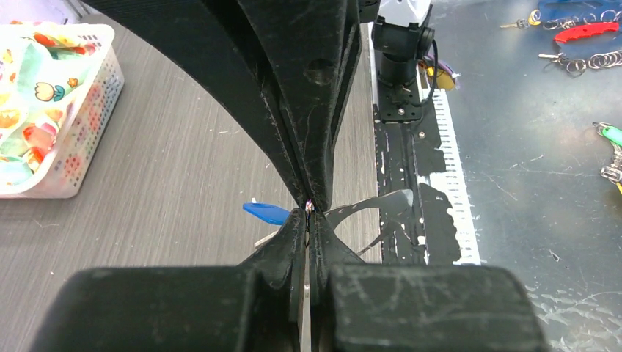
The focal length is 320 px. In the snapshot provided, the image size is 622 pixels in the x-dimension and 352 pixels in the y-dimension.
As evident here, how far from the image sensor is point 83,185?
54.3cm

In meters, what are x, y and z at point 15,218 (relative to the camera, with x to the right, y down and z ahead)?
(-0.495, 0.067, 0.526)

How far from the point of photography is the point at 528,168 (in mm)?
471

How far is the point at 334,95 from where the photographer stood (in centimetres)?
9.0

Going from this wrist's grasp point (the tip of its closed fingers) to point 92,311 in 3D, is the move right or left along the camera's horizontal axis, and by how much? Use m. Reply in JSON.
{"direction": "left", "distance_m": 0.020}

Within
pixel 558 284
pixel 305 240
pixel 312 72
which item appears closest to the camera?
pixel 312 72

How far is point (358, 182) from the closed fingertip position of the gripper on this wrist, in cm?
35.2

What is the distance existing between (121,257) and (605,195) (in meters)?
0.706

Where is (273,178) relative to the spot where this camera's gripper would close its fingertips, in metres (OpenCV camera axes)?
(-0.058, -0.017, 0.362)

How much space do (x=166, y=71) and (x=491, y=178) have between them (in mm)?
642

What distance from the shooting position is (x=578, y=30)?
22.85 inches

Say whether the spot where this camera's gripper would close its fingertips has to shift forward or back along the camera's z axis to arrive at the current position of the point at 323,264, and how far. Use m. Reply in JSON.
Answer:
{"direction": "back", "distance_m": 0.067}

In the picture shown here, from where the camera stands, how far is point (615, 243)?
0.409 m

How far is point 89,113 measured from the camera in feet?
1.761

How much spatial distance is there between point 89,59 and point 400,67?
54.5 centimetres

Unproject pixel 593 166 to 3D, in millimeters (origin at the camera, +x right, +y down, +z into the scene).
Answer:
(417, -17, 461)

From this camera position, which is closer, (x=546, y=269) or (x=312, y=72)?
(x=312, y=72)

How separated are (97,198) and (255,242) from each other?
291 millimetres

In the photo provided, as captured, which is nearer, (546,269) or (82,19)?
(546,269)

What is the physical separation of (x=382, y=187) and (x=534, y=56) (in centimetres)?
39.2

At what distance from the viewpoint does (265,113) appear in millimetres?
97

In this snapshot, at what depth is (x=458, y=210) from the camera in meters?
0.452

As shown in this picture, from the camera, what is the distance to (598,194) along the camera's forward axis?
1.448ft

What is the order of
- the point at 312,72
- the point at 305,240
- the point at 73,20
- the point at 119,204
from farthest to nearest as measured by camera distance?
1. the point at 73,20
2. the point at 119,204
3. the point at 305,240
4. the point at 312,72

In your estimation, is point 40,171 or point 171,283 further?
point 40,171

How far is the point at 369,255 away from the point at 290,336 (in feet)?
1.276

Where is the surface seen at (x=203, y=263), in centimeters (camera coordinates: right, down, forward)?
(-15.5, 12.4, 45.7)
